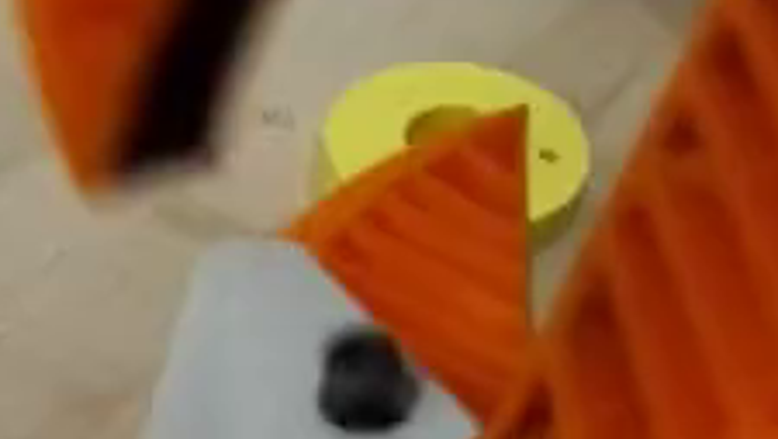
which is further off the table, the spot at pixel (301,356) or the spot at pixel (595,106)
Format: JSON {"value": "spot at pixel (301,356)"}
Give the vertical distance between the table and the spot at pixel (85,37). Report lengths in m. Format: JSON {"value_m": 0.201}
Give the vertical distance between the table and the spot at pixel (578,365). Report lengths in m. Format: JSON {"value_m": 0.199}
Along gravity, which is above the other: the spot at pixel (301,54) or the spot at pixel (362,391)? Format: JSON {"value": "spot at pixel (362,391)"}
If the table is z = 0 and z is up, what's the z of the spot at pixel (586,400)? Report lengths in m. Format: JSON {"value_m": 0.197}
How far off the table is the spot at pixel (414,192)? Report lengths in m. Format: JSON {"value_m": 0.182}
